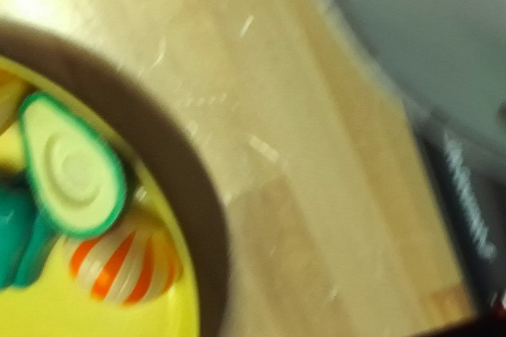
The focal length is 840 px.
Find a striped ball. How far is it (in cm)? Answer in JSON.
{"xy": [123, 261], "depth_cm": 37.2}
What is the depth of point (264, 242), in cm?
39.7
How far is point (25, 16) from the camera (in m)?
0.369
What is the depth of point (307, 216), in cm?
39.3
